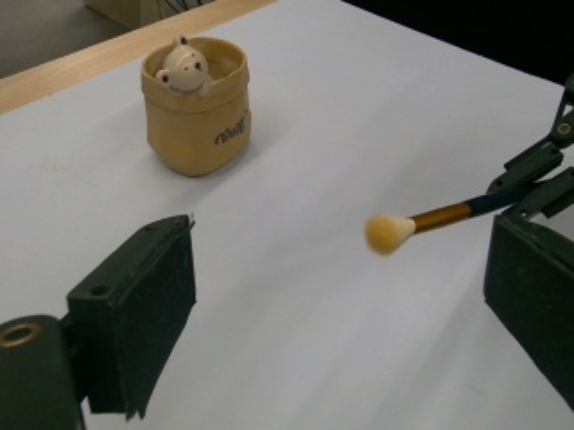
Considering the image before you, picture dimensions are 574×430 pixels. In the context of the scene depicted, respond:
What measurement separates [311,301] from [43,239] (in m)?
0.188

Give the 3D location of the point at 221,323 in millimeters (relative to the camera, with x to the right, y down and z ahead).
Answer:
(-39, 66, 238)

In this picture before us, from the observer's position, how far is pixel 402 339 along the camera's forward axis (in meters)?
0.235

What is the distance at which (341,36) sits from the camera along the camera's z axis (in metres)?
0.485

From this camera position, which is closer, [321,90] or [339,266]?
[339,266]

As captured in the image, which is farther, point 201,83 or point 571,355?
point 201,83

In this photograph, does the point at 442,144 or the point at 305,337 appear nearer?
the point at 305,337

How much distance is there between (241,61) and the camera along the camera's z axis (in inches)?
11.74

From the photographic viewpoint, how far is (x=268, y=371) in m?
0.220

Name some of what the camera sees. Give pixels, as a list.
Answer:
- brush (420, 221)

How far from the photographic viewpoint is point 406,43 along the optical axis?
481mm

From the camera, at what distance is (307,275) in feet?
0.858

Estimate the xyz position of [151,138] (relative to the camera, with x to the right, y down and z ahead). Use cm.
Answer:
(-10.4, -5.9, 30.4)

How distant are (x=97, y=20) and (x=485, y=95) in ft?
6.148

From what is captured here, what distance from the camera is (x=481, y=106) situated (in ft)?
1.300

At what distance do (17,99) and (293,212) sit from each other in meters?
0.319

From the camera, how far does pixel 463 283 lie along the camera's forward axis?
10.28 inches

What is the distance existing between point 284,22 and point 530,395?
0.476 m
